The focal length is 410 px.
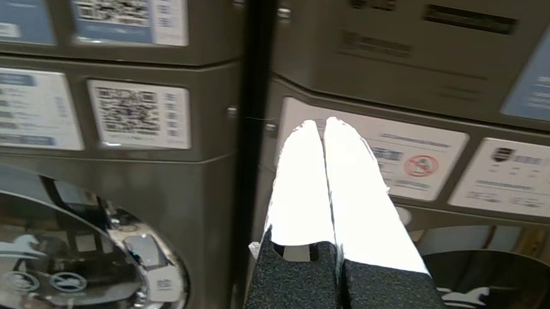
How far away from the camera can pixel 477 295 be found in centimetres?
66.3

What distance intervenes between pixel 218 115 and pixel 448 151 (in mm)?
254

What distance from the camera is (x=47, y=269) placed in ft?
2.191

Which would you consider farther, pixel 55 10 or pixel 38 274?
pixel 38 274

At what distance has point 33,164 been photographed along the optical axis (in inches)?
19.40

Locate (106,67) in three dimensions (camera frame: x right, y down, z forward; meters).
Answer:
(-0.166, -0.086, 0.407)

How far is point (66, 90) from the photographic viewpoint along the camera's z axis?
1.391ft

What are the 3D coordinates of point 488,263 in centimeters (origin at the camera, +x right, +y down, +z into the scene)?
(31.9, 16.2, 60.2)

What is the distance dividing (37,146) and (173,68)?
0.637 ft

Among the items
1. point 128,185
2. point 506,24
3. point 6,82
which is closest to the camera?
point 506,24

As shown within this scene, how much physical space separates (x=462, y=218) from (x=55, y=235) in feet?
1.861

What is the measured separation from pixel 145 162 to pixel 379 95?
11.22 inches

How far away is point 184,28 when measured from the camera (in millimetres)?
382

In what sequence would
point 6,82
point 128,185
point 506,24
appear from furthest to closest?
point 128,185, point 6,82, point 506,24

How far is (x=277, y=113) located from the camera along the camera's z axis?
17.53 inches

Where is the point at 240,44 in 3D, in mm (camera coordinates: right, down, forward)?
(-35, -113, 420)

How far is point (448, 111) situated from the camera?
395 millimetres

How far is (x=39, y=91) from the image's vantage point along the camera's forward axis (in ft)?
1.390

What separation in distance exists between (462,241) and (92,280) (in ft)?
1.911

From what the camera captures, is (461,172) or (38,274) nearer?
(461,172)

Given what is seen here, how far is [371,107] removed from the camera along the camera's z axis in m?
0.406

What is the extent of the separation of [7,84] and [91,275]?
378 millimetres
